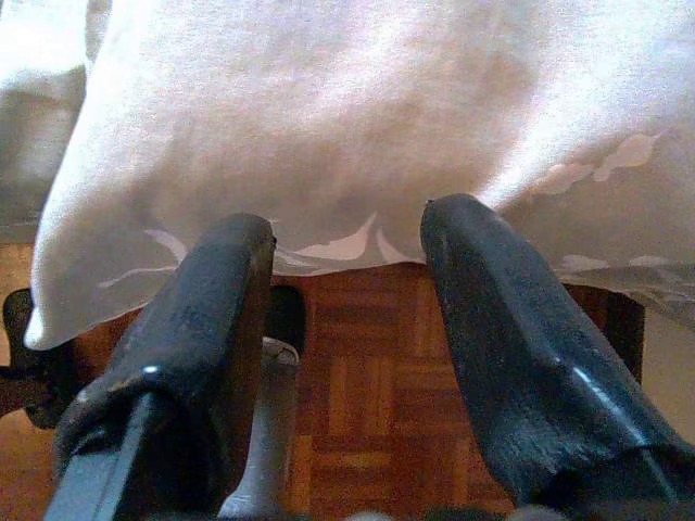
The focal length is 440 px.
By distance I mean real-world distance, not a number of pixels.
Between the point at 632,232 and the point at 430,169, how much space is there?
3.16 inches

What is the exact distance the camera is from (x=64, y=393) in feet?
1.923

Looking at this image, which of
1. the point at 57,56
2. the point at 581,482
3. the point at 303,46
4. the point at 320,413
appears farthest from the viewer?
the point at 320,413

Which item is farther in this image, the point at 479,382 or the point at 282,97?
the point at 282,97

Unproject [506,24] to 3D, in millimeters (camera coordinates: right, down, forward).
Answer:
(46, -65, 121)

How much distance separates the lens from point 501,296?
0.212ft

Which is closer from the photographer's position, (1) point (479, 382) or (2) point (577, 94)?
(1) point (479, 382)

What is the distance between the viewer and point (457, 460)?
680mm

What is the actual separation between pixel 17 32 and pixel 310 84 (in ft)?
0.578

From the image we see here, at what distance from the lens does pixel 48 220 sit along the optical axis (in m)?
0.164

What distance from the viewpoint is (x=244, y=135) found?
0.130m

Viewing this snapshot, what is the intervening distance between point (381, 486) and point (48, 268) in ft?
2.102

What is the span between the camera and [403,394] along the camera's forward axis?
67.1 cm

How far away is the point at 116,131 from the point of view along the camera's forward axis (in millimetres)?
134

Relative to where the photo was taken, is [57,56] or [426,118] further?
[57,56]

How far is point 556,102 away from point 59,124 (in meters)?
0.240

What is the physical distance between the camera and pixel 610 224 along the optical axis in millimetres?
150

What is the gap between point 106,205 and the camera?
0.493 feet

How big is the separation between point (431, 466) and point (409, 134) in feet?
2.206

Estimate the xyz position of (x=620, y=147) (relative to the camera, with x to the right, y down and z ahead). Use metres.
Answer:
(0.083, -0.032, 0.129)

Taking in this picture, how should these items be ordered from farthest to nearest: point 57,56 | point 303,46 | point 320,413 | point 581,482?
point 320,413 → point 57,56 → point 303,46 → point 581,482

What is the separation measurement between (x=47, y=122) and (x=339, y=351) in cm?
50.5

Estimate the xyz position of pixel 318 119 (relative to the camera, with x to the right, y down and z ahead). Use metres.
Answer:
(-0.007, -0.039, 0.127)
